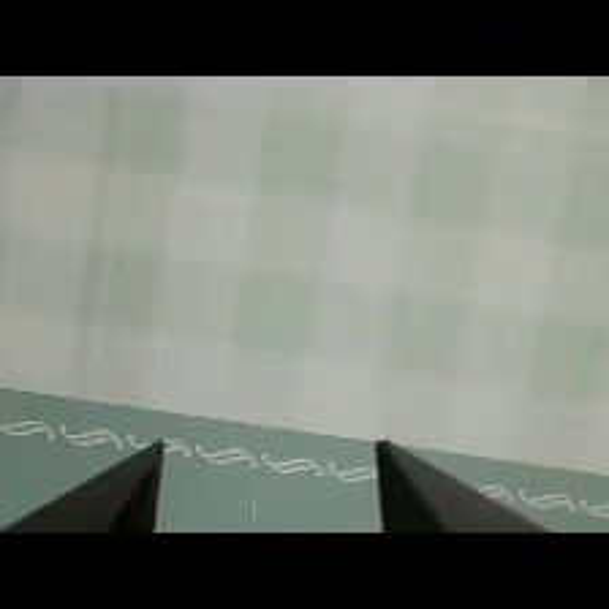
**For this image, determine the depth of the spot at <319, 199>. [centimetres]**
Estimated at 32.4 cm.

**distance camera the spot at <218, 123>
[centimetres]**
Somewhere near 31.8 cm.

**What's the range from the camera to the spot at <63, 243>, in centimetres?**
Roughly 31.8 cm from the viewpoint.

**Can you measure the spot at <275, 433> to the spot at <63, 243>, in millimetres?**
Straight line: 148 mm.

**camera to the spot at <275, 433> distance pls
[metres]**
Close to 0.334 m.

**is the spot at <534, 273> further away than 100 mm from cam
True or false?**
True

